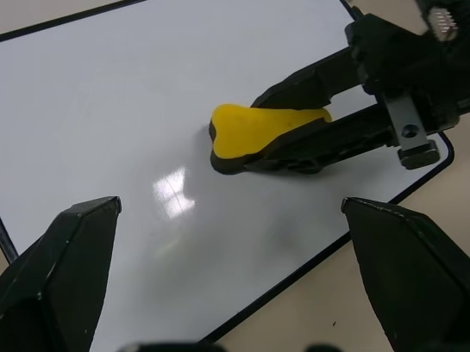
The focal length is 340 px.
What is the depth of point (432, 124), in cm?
14.2
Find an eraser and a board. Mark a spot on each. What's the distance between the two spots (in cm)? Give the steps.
Eraser: at (266, 130), depth ≈ 17.2 cm
Board: at (101, 101), depth ≈ 17.6 cm
Difference across the image ≈ 8.7 cm
Depth difference = 17.6 - 17.2 = 0.4 cm
Total distance = √(difference across the image² + depth difference²) = √(8.7² + 0.4²) = 8.7 cm
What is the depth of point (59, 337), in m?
0.06
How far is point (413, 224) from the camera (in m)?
0.07
